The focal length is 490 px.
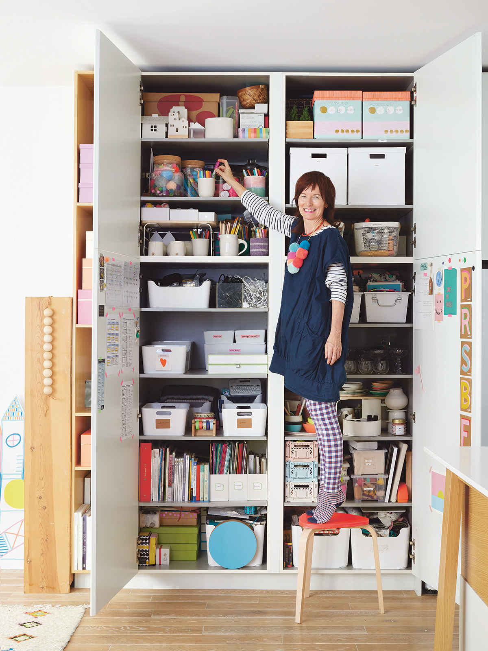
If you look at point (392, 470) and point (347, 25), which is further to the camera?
point (392, 470)

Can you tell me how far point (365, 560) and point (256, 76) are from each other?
2.56 meters

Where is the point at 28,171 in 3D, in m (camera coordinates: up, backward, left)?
(0.89, -2.80, 1.24)

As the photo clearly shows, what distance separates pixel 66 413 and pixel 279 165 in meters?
1.67

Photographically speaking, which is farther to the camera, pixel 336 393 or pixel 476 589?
pixel 336 393

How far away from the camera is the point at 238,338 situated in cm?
263

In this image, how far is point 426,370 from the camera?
238cm

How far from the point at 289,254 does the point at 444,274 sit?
0.71m

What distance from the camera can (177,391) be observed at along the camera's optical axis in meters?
2.72

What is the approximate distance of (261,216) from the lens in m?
2.44

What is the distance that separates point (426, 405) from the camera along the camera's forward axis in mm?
2373

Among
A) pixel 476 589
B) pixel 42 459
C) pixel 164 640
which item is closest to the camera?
pixel 476 589

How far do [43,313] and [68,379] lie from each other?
356mm

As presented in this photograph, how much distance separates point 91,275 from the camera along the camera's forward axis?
8.16 ft

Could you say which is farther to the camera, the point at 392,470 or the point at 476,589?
the point at 392,470

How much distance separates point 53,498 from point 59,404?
0.47 meters

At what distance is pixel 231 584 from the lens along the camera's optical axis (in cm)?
252

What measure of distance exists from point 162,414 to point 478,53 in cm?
218

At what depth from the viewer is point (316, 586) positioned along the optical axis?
2.51 metres

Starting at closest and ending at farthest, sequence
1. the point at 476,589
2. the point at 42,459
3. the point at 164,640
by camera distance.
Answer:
the point at 476,589 < the point at 164,640 < the point at 42,459

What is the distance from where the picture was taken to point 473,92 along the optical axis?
201 centimetres

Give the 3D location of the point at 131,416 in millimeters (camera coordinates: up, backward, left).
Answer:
(-450, -2391, 552)

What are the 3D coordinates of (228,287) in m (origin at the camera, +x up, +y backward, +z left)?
(0.20, -2.58, 0.08)
